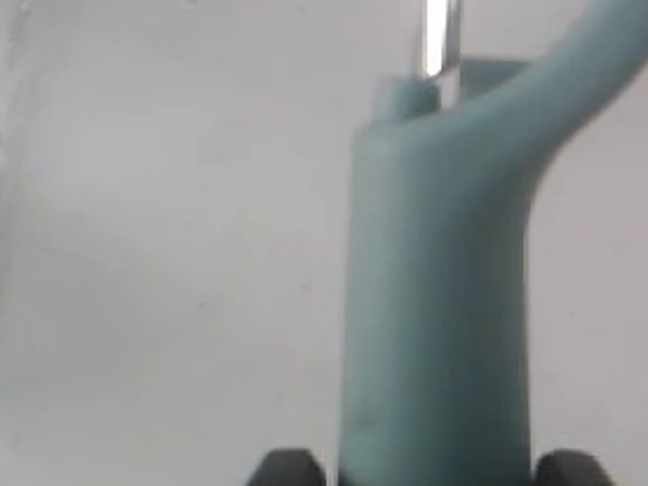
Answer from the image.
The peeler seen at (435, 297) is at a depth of 106 mm.
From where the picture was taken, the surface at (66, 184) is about 274 mm away.
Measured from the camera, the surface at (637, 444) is 264 mm away.
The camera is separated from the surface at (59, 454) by 280 mm.
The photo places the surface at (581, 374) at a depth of 264 mm.
